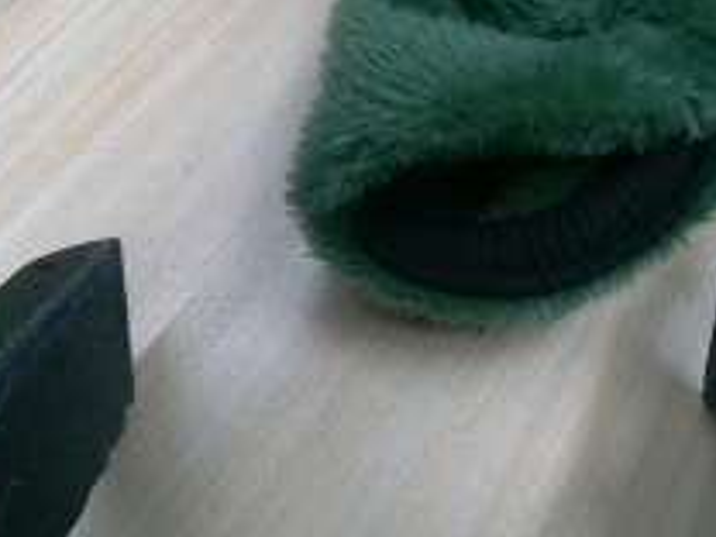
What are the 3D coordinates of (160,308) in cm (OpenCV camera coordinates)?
(-2.9, 0.6, 10.9)

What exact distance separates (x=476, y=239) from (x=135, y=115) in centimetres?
6.4

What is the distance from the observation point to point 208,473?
0.10 metres

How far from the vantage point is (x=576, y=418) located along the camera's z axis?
103 millimetres

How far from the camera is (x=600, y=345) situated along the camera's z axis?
10.7cm

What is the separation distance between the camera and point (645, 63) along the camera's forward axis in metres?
0.09

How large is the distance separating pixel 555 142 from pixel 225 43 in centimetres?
6.9

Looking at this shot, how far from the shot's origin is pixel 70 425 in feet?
0.23

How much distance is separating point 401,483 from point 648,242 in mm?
44

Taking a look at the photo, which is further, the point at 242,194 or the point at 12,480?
the point at 242,194

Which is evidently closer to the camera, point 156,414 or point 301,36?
point 156,414

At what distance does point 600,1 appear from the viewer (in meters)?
0.09

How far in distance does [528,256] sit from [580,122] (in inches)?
0.68

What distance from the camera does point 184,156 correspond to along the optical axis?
0.12 m

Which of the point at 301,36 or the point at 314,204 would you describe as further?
the point at 301,36

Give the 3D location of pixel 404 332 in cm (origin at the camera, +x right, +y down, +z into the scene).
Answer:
(0.7, 0.9, 10.8)

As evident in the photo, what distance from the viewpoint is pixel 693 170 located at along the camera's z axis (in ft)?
0.29

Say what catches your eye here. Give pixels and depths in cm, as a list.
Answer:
- black-lined cuff (538, 228): 9.2 cm
